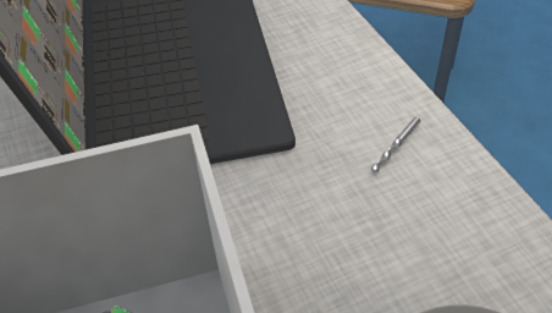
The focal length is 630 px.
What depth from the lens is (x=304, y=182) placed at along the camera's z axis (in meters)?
0.610

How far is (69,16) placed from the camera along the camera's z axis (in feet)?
2.353

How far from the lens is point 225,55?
726mm

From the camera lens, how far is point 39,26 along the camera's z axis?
611 mm

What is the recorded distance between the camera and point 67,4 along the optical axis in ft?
2.389

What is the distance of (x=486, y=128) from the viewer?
164.8cm
